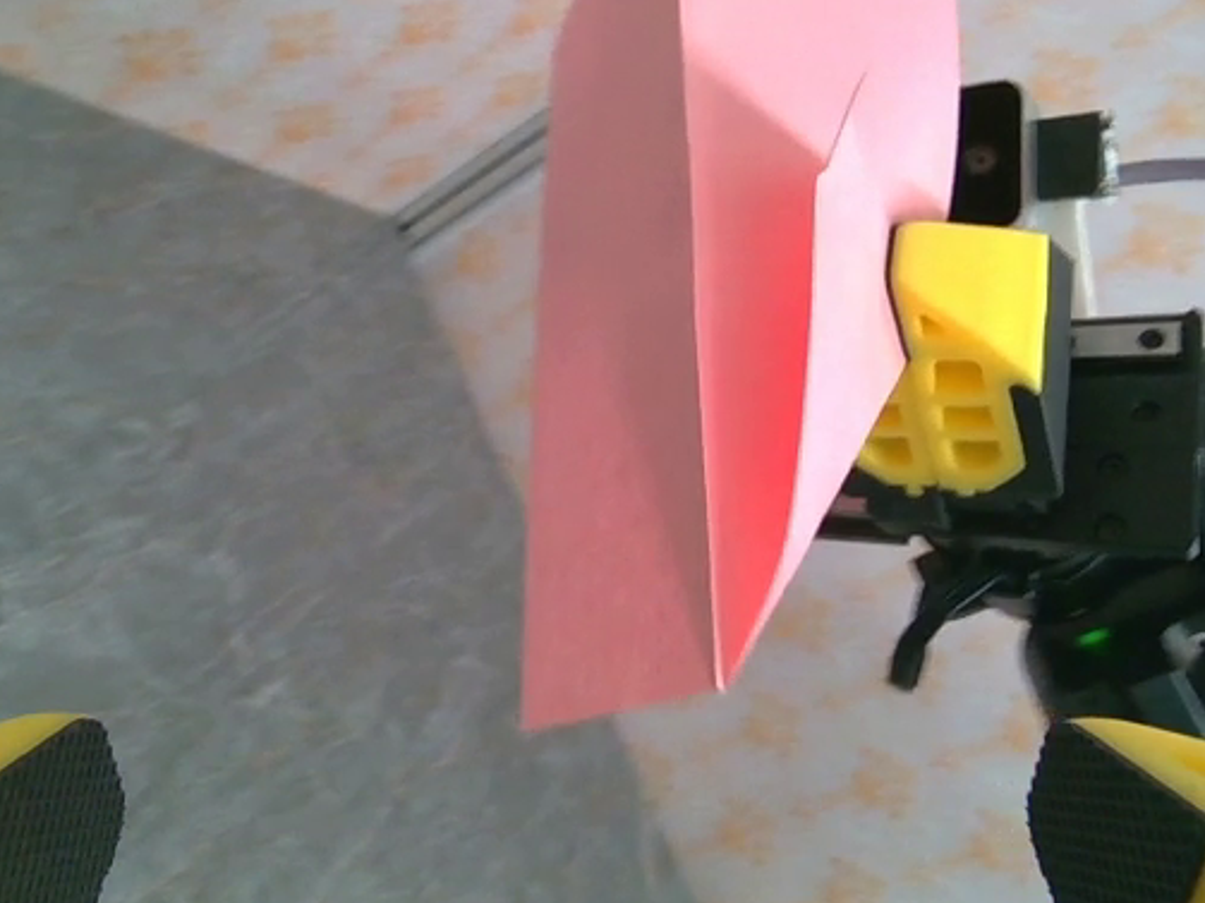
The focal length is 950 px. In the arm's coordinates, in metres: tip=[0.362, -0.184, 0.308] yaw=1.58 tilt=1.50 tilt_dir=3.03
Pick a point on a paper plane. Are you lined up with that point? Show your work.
Paper plane: pixel (715, 312)
Where the gripper would land if it went straight down: left of the picture
Gap right in the picture ≈ 0.001 m
Gap up in the picture ≈ 0.068 m
Picture right, in the arm's axes = (cos(yaw), sin(yaw)) = (cos(1.58), sin(1.58)) = (-0.009, 1.000)
Picture up, in the arm's axes = (-sin(yaw), cos(yaw)) = (-1.000, -0.009)
Move = gap right × picture right + gap up × picture up = 0.001 × (-0.009, 1.000) + 0.068 × (-1.000, -0.009) = (-0.068, 0.000) m
New position = tip + move = (0.362, -0.184) + (-0.068, 0.000) = (0.294, -0.184) m
Distance to move = √((-0.068)² + 0.000²) = 0.068 m
Lined up (within 0.02 m)? 0.068 ≥ 0.02, so no
